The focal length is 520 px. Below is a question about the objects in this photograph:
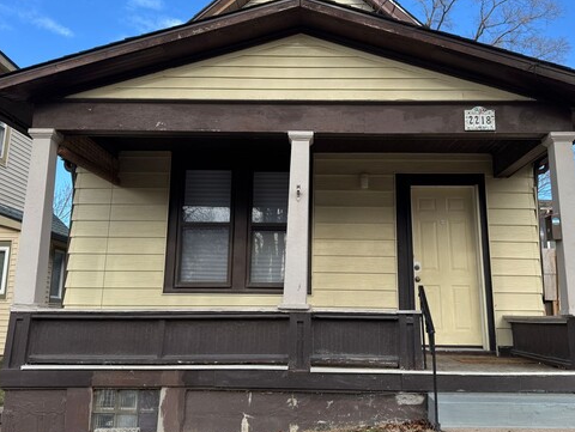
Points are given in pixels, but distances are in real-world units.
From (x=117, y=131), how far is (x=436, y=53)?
331cm

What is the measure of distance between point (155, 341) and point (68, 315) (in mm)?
853

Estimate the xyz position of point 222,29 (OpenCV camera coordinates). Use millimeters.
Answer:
(-648, -1864, 5189)

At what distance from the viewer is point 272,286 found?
6.32m

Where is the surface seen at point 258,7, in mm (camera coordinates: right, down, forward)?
(-289, -2071, 5147)

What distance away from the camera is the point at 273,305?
6286mm

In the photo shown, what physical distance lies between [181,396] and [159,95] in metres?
2.95

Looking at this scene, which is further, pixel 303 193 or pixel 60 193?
pixel 60 193

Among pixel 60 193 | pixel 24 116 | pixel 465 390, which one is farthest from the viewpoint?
pixel 60 193

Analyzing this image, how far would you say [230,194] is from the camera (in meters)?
6.60

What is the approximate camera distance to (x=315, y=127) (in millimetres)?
5234

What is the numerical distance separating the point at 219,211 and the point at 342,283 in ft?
5.79

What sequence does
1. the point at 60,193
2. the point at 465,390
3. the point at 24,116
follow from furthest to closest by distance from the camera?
1. the point at 60,193
2. the point at 24,116
3. the point at 465,390

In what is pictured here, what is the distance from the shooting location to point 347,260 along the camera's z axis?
6.40 metres

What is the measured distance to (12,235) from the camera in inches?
452

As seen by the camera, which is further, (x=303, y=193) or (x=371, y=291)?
(x=371, y=291)

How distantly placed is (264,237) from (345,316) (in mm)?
1973

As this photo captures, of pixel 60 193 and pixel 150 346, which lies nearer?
pixel 150 346

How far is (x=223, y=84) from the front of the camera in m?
5.36

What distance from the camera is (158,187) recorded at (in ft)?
21.9

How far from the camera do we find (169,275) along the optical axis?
646 cm

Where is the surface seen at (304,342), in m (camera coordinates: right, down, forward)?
(0.16, 1.16, 4.78)

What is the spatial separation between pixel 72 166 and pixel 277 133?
3.33 meters
